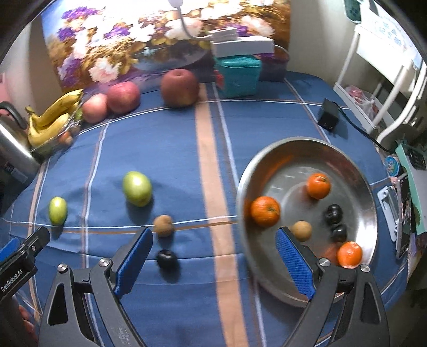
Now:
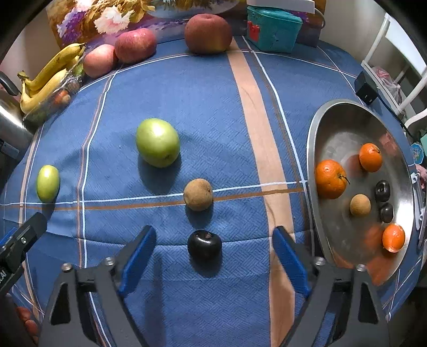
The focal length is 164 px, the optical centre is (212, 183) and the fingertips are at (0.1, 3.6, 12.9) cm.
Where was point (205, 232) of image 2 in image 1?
[167, 250]
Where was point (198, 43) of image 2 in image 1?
[171, 99]
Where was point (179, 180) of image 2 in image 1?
[152, 215]
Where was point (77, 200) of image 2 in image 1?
[82, 226]
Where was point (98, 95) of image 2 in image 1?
[95, 142]
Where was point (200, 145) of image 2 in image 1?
[166, 190]
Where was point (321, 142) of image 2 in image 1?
[264, 179]
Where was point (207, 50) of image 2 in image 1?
[179, 104]
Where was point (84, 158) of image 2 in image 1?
[86, 195]
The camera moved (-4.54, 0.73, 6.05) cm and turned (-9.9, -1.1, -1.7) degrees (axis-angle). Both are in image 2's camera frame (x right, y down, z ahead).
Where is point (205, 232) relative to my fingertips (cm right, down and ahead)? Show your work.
In image 1: (167, 250)
Lens distortion: too large to triangulate
Estimated depth ≈ 12.4 cm
Right of the camera = (x − centre x) × depth / focal length = (205 − 212) × 12.4 / 164 = -0.5 cm
Down from the camera = (y − centre y) × depth / focal length = (232 − 183) × 12.4 / 164 = 3.7 cm
From the fingertips = (right, down, depth) − fingertips = (-0.5, 3.7, 12.4) − (0.1, 3.6, 12.9) = (-0.6, 0.1, -0.5) cm
Is that point where the fingertips would close? yes
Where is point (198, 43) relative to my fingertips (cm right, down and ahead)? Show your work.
In image 1: (171, 99)
Lens distortion: too large to triangulate
Estimated depth ≈ 17.4 cm
Right of the camera ≈ -2.1 cm
Down from the camera ≈ -20.7 cm
From the fingertips = (right, down, depth) − fingertips = (-2.1, -20.7, 17.4) − (0.1, 3.6, 12.9) = (-2.2, -24.3, 4.5) cm
Is that point where the fingertips would close? no
